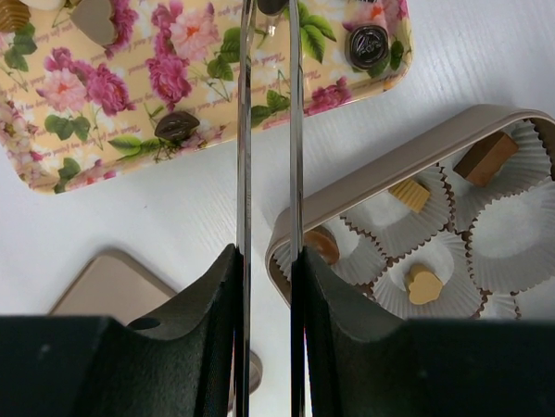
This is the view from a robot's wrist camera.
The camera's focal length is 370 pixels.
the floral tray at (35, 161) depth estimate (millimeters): 283
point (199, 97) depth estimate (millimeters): 254
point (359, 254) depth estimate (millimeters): 273
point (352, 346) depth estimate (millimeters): 50
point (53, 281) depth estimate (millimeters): 325
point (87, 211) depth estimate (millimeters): 297
